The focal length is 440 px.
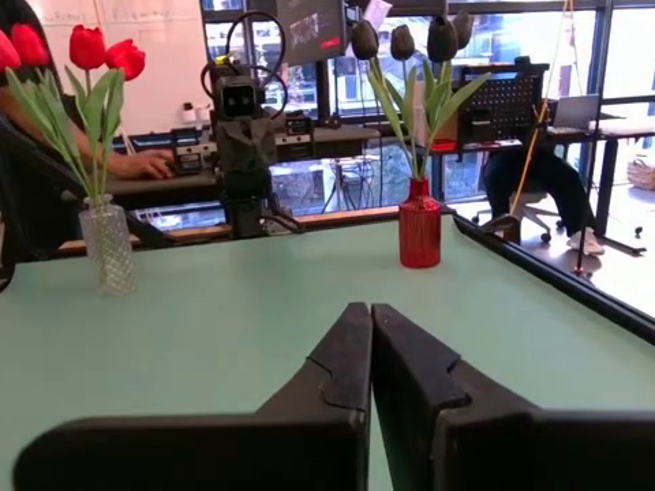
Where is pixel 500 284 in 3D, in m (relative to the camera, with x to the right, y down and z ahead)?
(0.220, 0.050, 0.558)

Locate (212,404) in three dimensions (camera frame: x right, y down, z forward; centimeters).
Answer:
(-9.8, 13.5, 37.6)

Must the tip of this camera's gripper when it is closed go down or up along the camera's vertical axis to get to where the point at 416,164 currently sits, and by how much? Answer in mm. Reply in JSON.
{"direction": "up", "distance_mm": 131}

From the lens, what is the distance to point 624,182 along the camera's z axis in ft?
14.349

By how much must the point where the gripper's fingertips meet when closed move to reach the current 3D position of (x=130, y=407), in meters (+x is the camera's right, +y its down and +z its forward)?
(-0.182, 0.120, 0.271)

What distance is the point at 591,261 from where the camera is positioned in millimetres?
2818

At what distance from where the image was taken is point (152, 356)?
0.454 metres

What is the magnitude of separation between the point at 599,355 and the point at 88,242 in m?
0.613

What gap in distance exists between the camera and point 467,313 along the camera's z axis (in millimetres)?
494

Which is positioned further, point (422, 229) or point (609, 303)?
point (422, 229)

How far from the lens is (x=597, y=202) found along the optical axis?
3.178m

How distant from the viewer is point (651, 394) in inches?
13.60

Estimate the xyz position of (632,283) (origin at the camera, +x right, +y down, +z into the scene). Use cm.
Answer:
(174.4, 21.5, 247.8)

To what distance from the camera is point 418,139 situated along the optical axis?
619 mm

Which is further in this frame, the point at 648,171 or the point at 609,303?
the point at 648,171

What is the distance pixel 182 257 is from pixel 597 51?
4574 mm

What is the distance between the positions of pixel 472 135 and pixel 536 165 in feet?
2.552

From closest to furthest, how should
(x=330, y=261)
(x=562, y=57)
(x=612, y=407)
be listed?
(x=612, y=407) → (x=330, y=261) → (x=562, y=57)

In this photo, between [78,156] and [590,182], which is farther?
[590,182]

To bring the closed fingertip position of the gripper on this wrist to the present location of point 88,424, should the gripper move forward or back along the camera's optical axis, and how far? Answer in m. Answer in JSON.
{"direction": "back", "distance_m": 0.075}

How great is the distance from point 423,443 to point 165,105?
11.293 ft

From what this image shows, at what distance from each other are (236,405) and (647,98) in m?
5.401

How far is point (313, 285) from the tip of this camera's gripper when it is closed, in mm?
490

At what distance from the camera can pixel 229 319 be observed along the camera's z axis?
0.520m

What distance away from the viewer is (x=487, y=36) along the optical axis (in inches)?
144.03

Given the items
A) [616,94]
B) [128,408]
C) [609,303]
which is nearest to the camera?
[128,408]

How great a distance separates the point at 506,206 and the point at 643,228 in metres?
1.190
